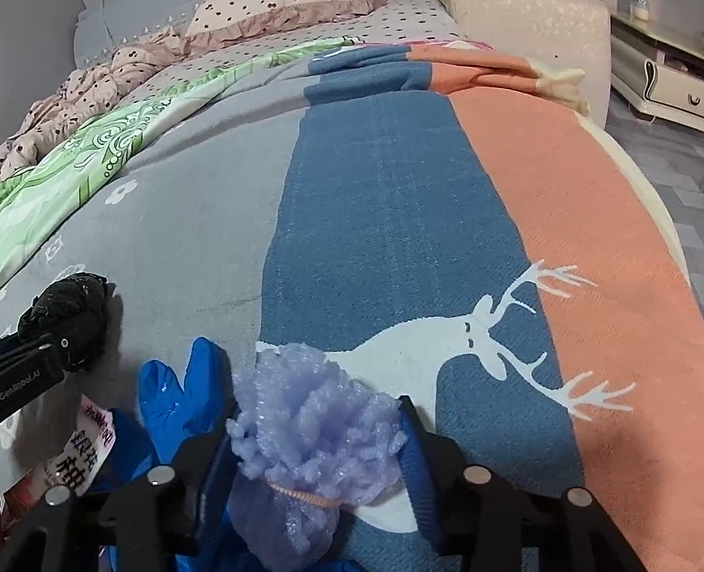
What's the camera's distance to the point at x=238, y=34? 105.7 centimeters
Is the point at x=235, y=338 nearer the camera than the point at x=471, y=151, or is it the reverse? The point at x=235, y=338
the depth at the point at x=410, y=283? 15.3 centimeters
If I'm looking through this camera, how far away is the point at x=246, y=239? 20.7 centimeters
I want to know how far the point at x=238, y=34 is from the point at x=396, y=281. 136.2 centimeters
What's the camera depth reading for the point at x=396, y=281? 15.5 centimeters
